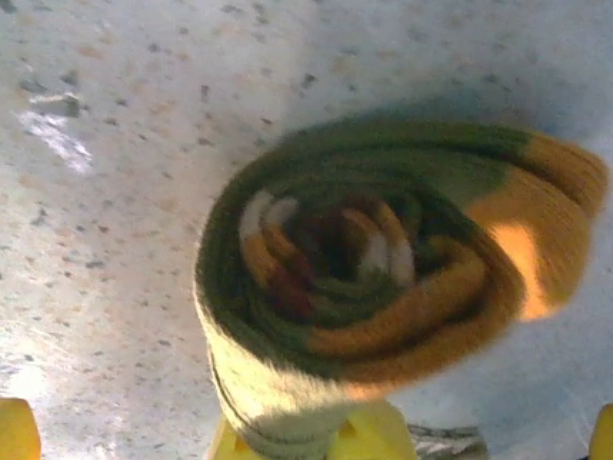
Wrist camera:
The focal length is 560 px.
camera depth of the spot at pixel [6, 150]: 10 centimeters
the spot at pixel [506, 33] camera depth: 12 centimeters
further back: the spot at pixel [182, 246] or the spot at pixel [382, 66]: The spot at pixel [182, 246]
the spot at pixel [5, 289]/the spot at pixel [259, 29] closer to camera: The spot at pixel [259, 29]
